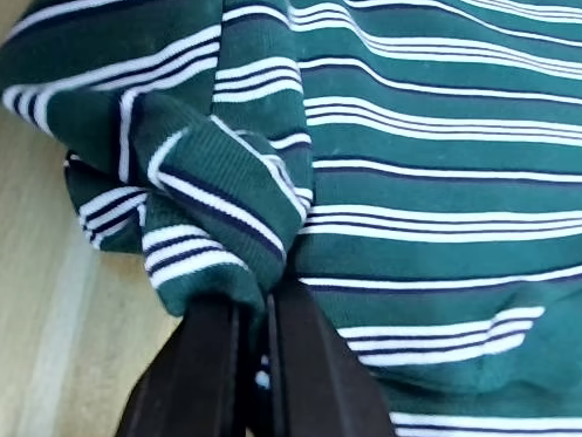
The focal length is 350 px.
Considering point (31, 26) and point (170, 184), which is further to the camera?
point (31, 26)

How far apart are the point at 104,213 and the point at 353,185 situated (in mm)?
71

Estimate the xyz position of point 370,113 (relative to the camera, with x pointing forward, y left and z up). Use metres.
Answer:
(0.127, -0.027, 0.035)

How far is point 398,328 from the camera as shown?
0.312 feet

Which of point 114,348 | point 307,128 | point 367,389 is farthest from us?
point 307,128

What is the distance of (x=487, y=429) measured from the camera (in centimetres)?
9.3

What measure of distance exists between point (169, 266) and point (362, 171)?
0.067 m

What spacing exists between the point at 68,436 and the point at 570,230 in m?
0.163

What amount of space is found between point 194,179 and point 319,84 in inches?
2.52

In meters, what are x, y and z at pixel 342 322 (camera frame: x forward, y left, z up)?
(0.091, -0.013, -0.027)

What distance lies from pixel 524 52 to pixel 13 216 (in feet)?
0.666

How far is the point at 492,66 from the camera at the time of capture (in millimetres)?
156

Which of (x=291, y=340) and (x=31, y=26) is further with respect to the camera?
(x=31, y=26)

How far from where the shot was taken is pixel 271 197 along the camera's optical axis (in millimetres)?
89

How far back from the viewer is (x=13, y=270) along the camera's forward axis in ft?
0.294

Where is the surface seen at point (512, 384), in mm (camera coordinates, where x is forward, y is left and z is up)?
(100, -60, -46)

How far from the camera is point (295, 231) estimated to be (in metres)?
0.095

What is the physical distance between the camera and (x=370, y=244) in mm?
104

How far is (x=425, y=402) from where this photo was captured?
9.3cm

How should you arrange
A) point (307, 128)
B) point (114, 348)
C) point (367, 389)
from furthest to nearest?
point (307, 128), point (114, 348), point (367, 389)

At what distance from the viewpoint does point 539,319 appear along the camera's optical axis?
107mm

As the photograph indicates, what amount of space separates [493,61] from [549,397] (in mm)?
126
